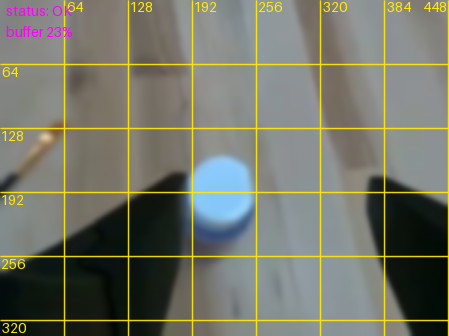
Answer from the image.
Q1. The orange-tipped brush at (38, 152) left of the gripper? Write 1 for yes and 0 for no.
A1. 1

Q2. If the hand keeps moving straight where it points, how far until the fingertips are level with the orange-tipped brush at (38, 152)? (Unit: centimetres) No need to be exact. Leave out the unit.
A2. 14

